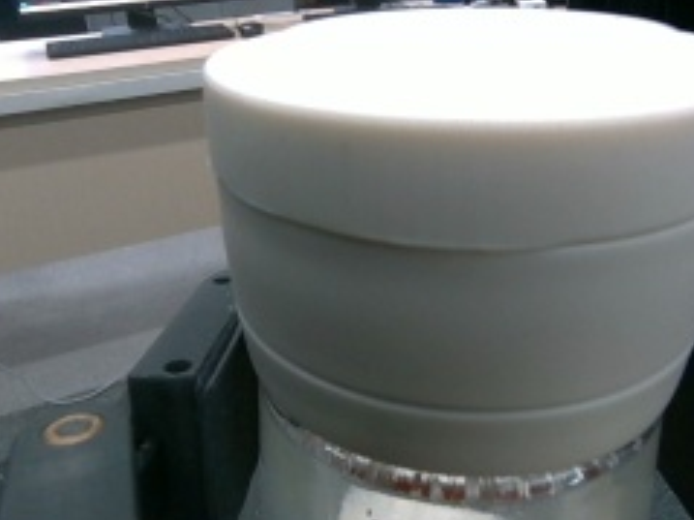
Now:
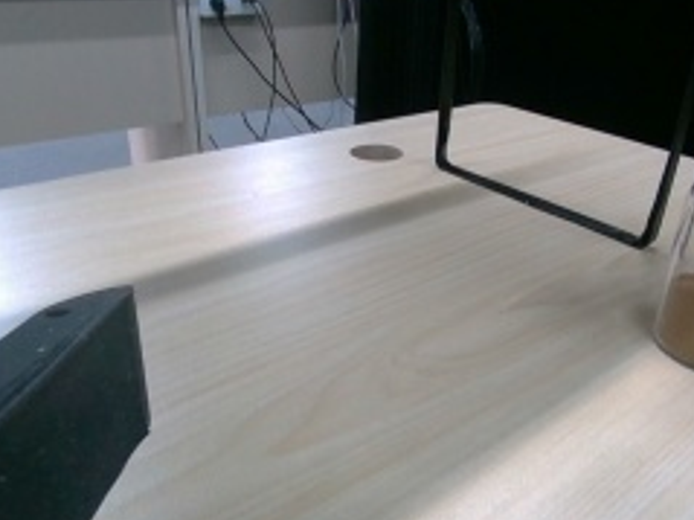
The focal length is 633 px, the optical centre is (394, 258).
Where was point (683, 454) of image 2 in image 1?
out of view
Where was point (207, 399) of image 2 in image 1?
out of view
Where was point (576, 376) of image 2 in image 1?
out of view
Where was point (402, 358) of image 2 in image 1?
out of view
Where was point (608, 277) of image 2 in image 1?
out of view
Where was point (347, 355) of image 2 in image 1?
out of view
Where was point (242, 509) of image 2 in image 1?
out of view
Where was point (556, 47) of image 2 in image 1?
out of view
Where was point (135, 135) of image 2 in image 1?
hidden
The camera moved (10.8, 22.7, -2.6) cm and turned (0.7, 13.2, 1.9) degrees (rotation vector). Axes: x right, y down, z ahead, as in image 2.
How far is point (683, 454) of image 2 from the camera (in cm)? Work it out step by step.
Match in image 1: out of view, so can't triangulate
Depth ≈ 25.6 cm
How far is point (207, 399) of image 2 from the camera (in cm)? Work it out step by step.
Match in image 1: out of view, so can't triangulate
Depth ≈ 27.4 cm
